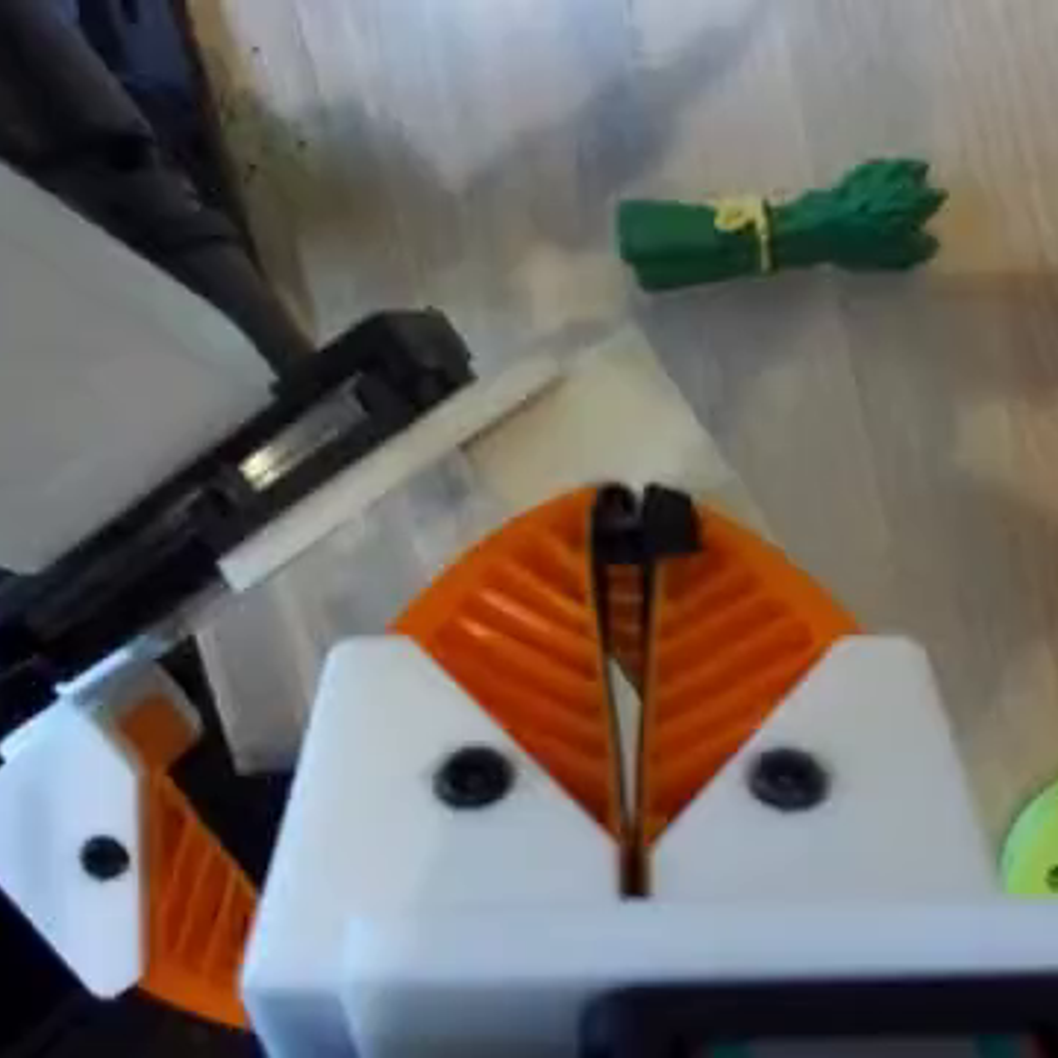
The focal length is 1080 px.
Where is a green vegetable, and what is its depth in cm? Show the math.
Pixel: (789, 227)
Endpoints: (615, 239), (939, 209)
Size in pixels = sqrt((939 - 615)**2 + (239 - 209)**2) = 325 px
Physical size ~ 10.2 cm
Distance = focal length * physical size / size in pixels = 1080 * 10.2 / 325 = 33.9 cm
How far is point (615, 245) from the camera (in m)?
0.373
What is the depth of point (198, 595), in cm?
20.7
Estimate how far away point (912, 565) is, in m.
0.371
